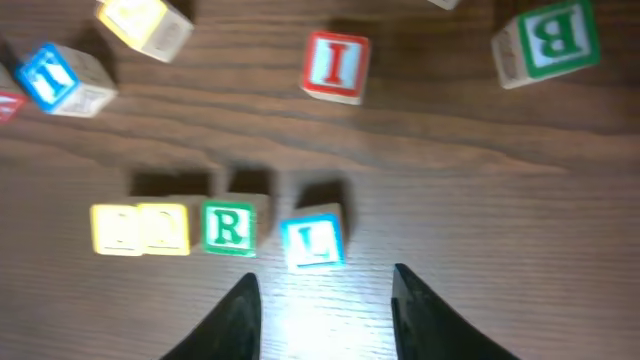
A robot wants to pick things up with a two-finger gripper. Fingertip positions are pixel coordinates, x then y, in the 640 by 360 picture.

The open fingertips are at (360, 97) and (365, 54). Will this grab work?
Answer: No

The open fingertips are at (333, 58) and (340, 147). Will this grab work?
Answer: No

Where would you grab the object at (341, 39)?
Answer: [[293, 71], [386, 78]]

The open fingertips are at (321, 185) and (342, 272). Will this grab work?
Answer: Yes

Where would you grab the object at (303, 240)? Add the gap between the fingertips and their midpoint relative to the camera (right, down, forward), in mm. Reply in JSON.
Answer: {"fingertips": [[319, 178], [319, 281]], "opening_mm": 63, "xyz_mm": [2, 32, 194]}

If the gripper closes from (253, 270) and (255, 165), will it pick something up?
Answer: Yes

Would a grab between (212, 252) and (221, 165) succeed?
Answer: No

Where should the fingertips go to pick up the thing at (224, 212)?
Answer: [[230, 165], [246, 270]]

